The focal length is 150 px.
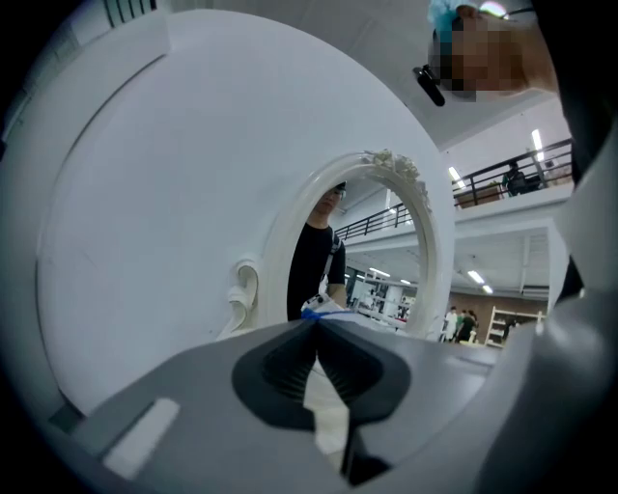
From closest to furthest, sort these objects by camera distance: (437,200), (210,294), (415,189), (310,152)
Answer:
1. (210,294)
2. (310,152)
3. (415,189)
4. (437,200)

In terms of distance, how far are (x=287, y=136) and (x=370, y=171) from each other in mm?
224

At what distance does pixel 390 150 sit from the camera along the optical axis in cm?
33.4

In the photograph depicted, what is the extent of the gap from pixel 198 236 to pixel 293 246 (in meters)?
0.177

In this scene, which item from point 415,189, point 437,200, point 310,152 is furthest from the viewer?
point 437,200

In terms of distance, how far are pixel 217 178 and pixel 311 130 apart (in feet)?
0.829

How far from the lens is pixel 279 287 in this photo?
238mm

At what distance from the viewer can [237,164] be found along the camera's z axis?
0.249 metres

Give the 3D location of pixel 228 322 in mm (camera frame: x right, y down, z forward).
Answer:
(-161, 142, 229)

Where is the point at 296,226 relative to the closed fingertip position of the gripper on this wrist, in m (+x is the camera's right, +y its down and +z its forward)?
(-0.040, -0.090, 0.148)

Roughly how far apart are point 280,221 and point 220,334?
0.242 metres

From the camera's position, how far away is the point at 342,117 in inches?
13.89

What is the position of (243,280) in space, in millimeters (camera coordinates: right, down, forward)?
(-125, 60, 237)

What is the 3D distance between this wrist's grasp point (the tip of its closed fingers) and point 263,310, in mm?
158

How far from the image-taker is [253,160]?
0.854 ft

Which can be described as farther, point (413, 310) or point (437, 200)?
point (437, 200)

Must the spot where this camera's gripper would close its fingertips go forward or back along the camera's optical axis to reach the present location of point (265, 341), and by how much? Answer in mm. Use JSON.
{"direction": "back", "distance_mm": 42}

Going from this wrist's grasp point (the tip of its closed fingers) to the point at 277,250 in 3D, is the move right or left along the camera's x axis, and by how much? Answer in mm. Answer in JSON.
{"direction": "left", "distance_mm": 71}

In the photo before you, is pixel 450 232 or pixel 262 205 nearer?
pixel 262 205

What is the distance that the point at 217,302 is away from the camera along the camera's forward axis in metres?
0.230

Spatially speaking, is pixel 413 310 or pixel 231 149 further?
pixel 413 310

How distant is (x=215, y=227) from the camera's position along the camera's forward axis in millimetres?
234

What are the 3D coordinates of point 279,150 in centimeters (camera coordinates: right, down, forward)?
(-7.7, -20.9, 27.9)

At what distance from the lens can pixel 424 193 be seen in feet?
1.269

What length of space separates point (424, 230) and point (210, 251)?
599mm

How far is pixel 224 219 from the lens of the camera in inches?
9.44

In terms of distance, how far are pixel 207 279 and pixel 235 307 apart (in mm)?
73
